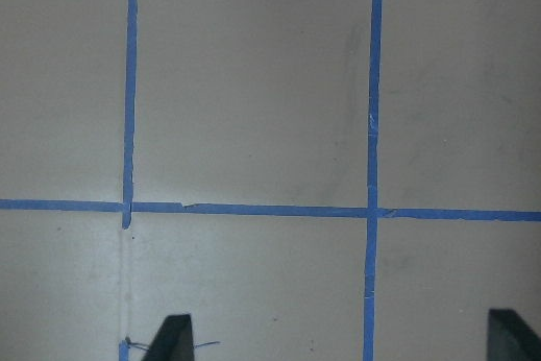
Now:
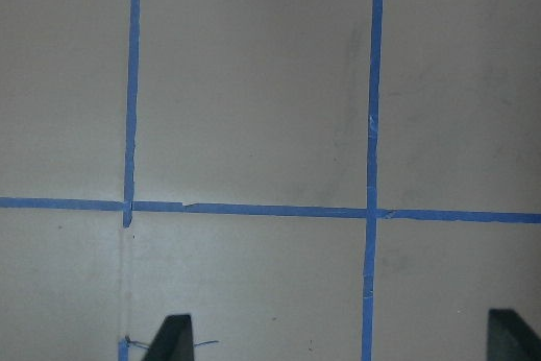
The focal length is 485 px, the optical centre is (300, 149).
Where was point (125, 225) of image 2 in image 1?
[125, 227]
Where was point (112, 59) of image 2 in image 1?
[109, 60]
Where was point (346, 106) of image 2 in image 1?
[346, 105]
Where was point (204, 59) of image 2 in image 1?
[203, 59]
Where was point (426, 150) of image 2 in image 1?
[427, 149]
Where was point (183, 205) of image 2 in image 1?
[183, 205]
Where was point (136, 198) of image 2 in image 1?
[135, 199]
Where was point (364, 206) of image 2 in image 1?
[365, 205]
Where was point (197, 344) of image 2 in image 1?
[198, 345]
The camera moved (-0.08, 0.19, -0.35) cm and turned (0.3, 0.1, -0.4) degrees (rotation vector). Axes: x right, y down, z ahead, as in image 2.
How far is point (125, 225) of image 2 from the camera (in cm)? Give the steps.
Match in image 1: (125, 227)
Lens distortion: small
Without the rotation = (125, 227) rotated by (-0.3, -0.1, 0.4) degrees = (123, 228)
Parallax in y = 228 - 225 = 3 px, too small to triangulate
Depth by eye ≈ 49.0 cm
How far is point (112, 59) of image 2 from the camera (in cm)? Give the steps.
Match in image 1: (109, 60)
Lens distortion: small
Without the rotation = (109, 60) rotated by (-0.3, -0.1, 0.4) degrees = (109, 61)
Parallax in x = 109 - 112 = -3 px, too small to triangulate
Depth by eye ≈ 48.8 cm
